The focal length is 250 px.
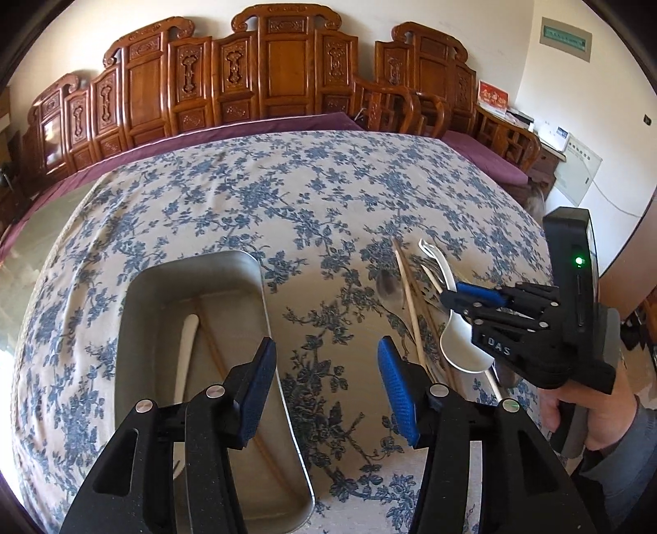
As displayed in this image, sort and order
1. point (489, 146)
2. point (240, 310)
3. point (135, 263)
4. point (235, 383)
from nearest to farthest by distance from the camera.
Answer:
point (235, 383) → point (240, 310) → point (135, 263) → point (489, 146)

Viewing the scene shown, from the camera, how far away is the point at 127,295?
0.16m

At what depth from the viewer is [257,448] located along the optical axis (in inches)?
5.99

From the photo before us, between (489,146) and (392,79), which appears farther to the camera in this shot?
(489,146)

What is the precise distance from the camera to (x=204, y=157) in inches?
17.33

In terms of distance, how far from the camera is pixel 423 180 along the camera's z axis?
43.0 cm

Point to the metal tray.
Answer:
(263, 288)

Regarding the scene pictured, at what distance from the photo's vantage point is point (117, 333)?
0.19 metres

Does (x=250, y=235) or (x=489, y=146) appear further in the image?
(x=489, y=146)

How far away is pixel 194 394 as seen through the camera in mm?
170

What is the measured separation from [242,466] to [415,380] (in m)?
0.15

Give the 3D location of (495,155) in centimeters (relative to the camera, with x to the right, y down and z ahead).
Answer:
(87.4, -64.7, 98.6)

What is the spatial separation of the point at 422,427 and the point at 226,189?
39.8cm

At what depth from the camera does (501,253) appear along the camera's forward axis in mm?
318

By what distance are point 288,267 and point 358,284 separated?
0.08m

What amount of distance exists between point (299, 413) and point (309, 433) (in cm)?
1.8

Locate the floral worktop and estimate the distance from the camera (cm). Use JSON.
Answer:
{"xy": [312, 206], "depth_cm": 33.7}

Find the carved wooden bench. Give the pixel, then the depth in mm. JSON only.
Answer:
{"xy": [263, 78], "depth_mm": 872}

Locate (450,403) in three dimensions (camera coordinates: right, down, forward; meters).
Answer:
(0.038, 0.039, 0.066)

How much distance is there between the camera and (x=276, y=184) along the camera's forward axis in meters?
0.37
